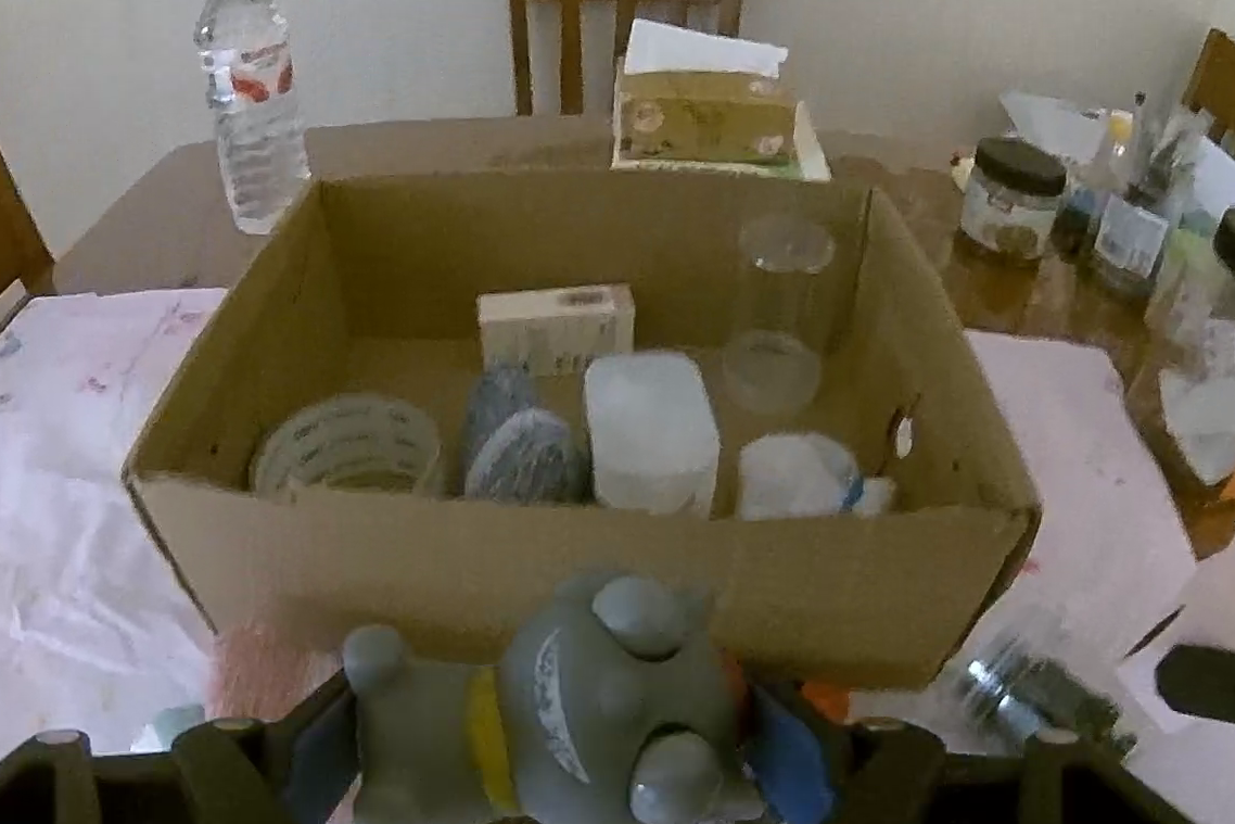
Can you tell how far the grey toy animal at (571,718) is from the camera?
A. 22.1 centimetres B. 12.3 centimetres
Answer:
B. 12.3 centimetres
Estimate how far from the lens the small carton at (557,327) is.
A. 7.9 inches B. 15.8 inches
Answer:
B. 15.8 inches
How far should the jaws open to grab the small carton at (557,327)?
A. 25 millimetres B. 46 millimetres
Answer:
B. 46 millimetres
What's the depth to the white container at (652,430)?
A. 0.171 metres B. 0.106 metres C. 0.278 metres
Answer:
C. 0.278 metres
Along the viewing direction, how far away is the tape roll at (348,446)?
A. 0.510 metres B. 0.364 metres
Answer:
B. 0.364 metres
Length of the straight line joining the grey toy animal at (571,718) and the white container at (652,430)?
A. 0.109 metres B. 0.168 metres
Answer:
B. 0.168 metres
